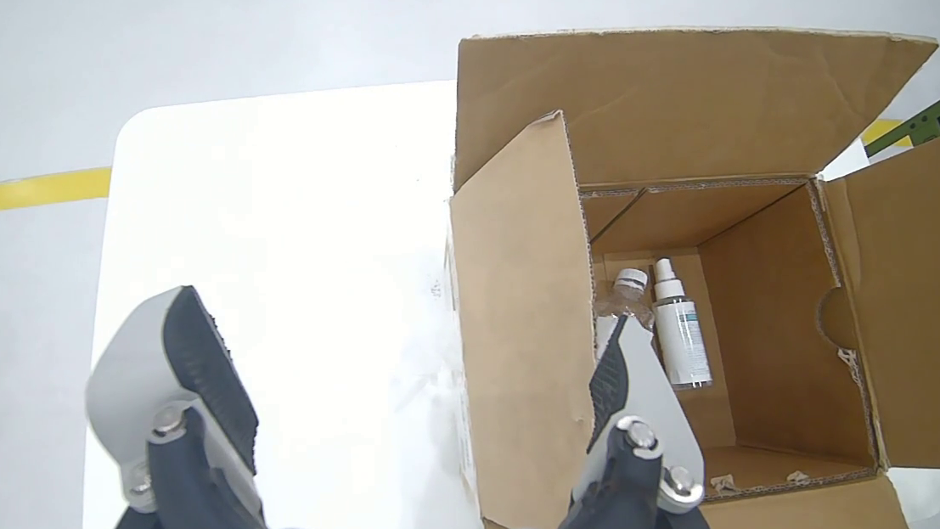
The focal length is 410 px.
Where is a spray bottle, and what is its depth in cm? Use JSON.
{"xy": [680, 336], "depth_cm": 41.3}
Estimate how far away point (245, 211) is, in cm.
48.7
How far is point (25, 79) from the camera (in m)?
1.252
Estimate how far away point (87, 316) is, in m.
1.108
